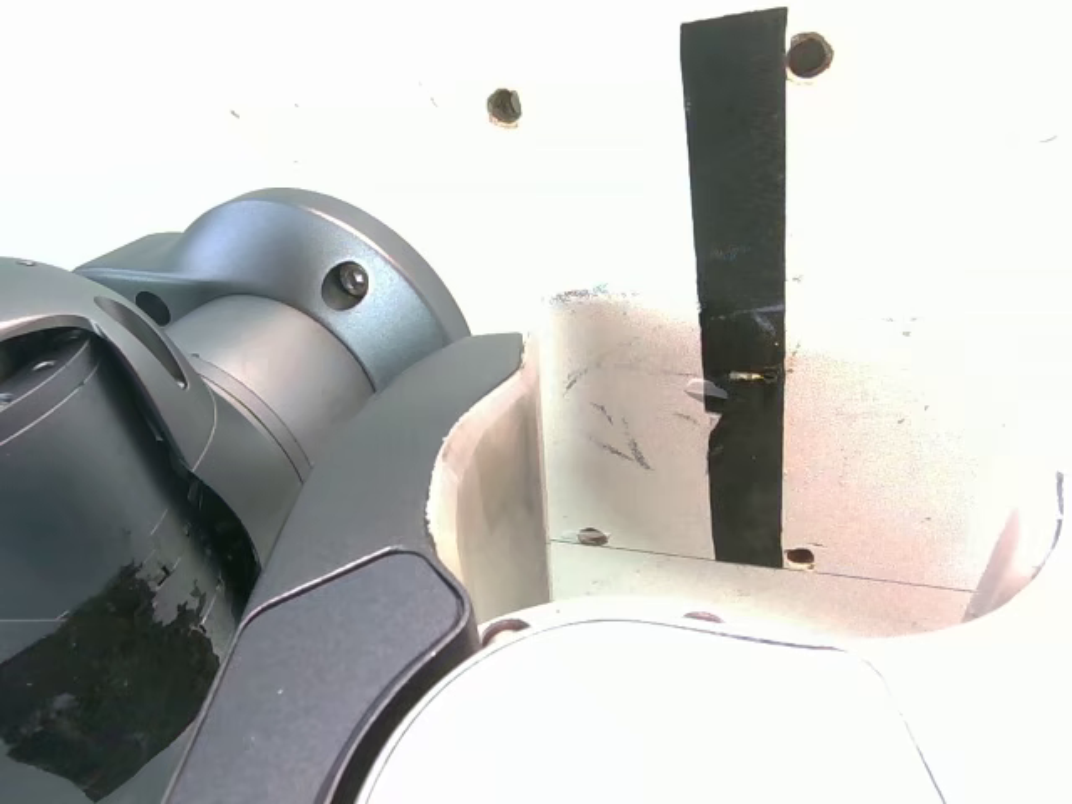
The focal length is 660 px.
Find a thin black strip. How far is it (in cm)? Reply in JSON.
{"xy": [731, 54], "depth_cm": 13.1}
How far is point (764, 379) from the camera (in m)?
0.17
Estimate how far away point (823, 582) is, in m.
0.20
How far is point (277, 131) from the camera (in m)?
0.17
